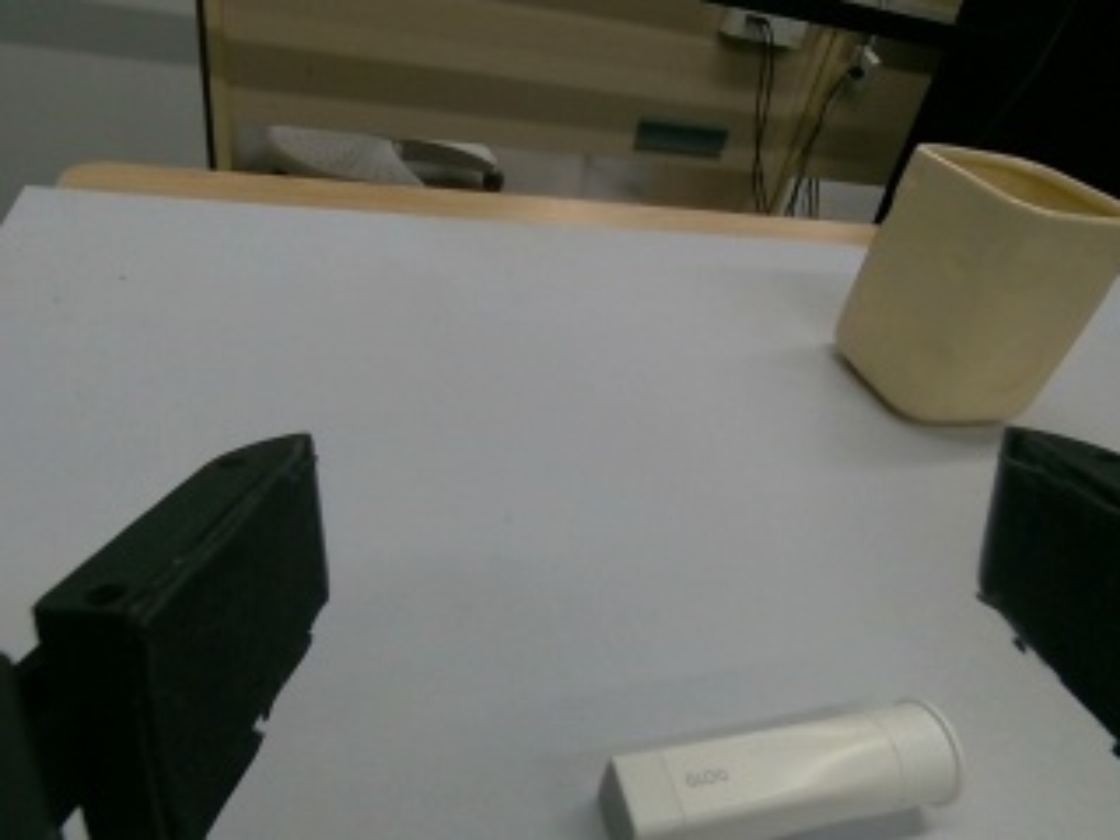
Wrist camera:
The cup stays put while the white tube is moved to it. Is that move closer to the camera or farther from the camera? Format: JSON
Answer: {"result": "farther"}
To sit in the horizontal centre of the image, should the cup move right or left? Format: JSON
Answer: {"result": "left"}
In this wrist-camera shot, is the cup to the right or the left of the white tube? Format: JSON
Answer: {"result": "right"}
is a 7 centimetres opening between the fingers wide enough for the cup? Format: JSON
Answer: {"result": false}
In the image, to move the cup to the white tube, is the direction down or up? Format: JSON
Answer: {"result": "down"}
